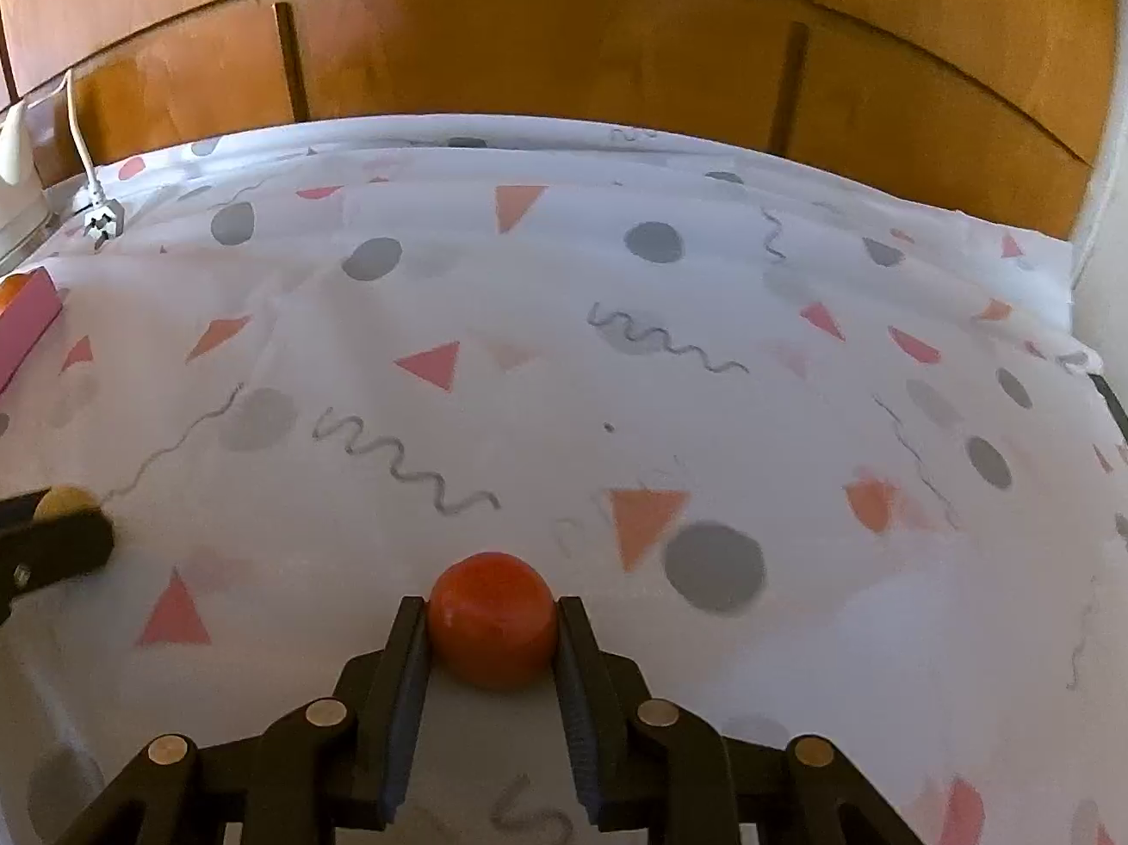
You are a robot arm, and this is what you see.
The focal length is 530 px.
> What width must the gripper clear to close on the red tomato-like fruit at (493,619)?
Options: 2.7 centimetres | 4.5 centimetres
2.7 centimetres
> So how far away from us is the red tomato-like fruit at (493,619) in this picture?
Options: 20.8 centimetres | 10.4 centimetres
10.4 centimetres
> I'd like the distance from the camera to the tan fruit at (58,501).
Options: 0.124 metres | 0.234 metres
0.124 metres
